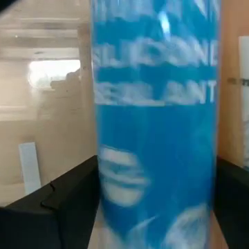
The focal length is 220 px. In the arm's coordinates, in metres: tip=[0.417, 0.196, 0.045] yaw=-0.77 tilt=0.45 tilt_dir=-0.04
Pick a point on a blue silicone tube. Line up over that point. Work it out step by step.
Blue silicone tube: at (153, 124)
Spot straight below the gripper: (155, 165)
Gap right in the picture ≈ -0.017 m
Gap up in the picture ≈ 0.021 m
Picture right, in the arm's axes = (cos(yaw), sin(yaw)) = (cos(-0.77), sin(-0.77)) = (0.718, -0.696)
Picture up, in the arm's axes = (-sin(yaw), cos(yaw)) = (0.696, 0.718)
Move = gap right × picture right + gap up × picture up = -0.017 × (0.718, -0.696) + 0.021 × (0.696, 0.718) = (0.002, 0.027) m
Target = tip + move = (0.417, 0.196) + (0.002, 0.027) = (0.419, 0.223) m
Distance to move = √(0.002² + 0.027²) = 0.027 m
Already lined up (within 0.02 m)? 0.027 ≥ 0.02, so no
